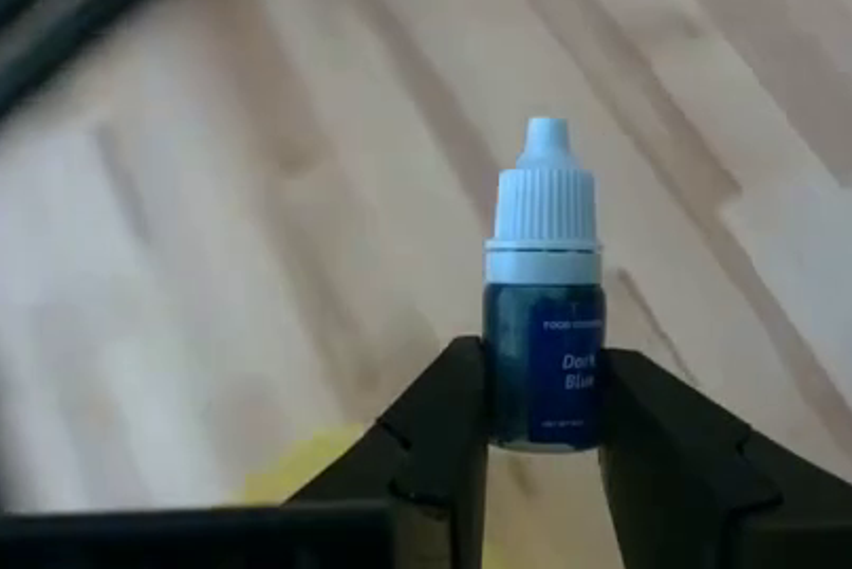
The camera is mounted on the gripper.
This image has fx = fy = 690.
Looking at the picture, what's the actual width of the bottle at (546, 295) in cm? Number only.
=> 1.6
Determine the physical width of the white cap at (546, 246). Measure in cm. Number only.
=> 1.4
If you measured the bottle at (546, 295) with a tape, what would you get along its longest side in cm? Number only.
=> 4.9
